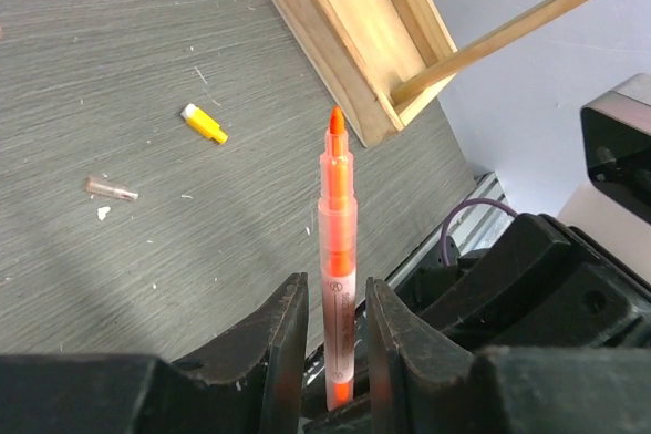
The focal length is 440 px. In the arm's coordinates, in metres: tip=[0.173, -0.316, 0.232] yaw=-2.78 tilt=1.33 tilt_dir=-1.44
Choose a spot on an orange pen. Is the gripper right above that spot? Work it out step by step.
Orange pen: pixel (337, 203)
Spot straight below the gripper: (124, 336)
Gap right in the picture ≈ -0.033 m, after correcting for the viewing angle (in raw pixels, the point is right of the landing spot)
Gap up in the picture ≈ 0.008 m
Picture right, in the arm's axes = (cos(yaw), sin(yaw)) = (cos(-2.78), sin(-2.78)) = (-0.935, -0.354)
Picture up, in the arm's axes = (-sin(yaw), cos(yaw)) = (0.354, -0.935)
Move = gap right × picture right + gap up × picture up = -0.033 × (-0.935, -0.354) + 0.008 × (0.354, -0.935) = (0.034, 0.004) m
New position = tip + move = (0.173, -0.316) + (0.034, 0.004) = (0.207, -0.312) m
Distance to move = √(0.034² + 0.004²) = 0.034 m
Lined up (within 0.02 m)? 0.034 ≥ 0.02, so no
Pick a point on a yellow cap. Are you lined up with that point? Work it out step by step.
Yellow cap: pixel (197, 117)
Spot straight below the gripper: (124, 336)
Gap right in the picture ≈ 0.019 m
Gap up in the picture ≈ 0.179 m
Picture right, in the arm's axes = (cos(yaw), sin(yaw)) = (cos(-2.78), sin(-2.78)) = (-0.935, -0.354)
Picture up, in the arm's axes = (-sin(yaw), cos(yaw)) = (0.354, -0.935)
Move = gap right × picture right + gap up × picture up = 0.019 × (-0.935, -0.354) + 0.179 × (0.354, -0.935) = (0.046, -0.174) m
New position = tip + move = (0.173, -0.316) + (0.046, -0.174) = (0.219, -0.490) m
Distance to move = √(0.046² + (-0.174)²) = 0.180 m
Lined up (within 0.02 m)? 0.180 ≥ 0.02, so no
